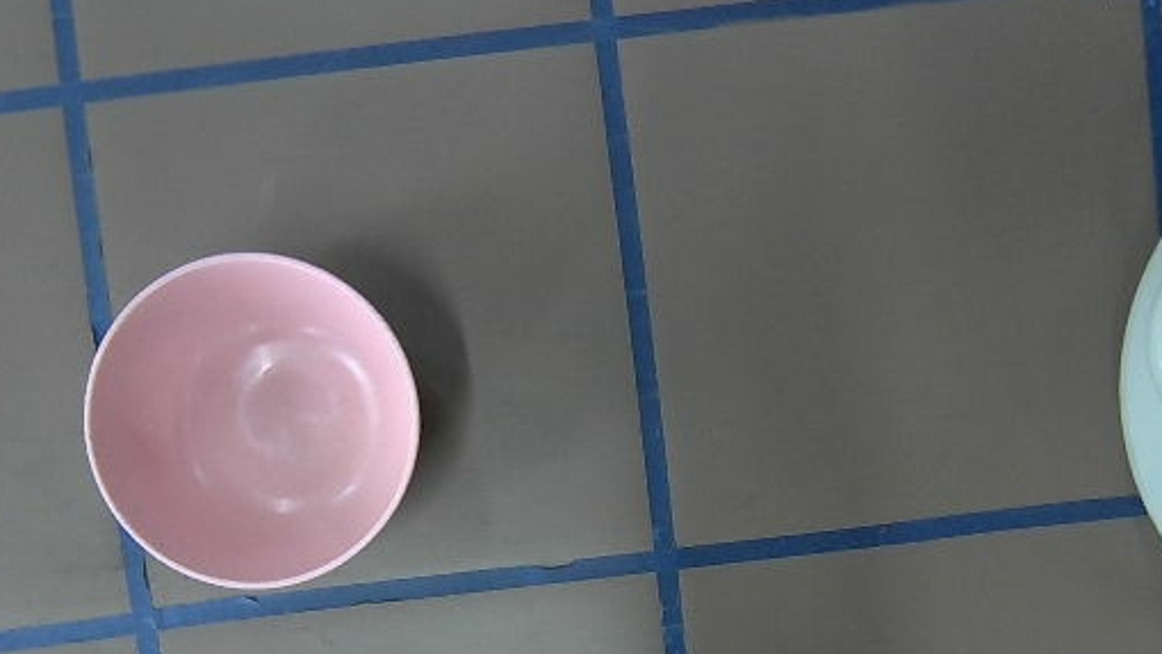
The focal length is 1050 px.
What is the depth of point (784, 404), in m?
0.476
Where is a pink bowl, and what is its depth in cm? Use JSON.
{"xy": [251, 420], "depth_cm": 47.0}
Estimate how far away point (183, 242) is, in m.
0.474
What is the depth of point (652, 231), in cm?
47.3
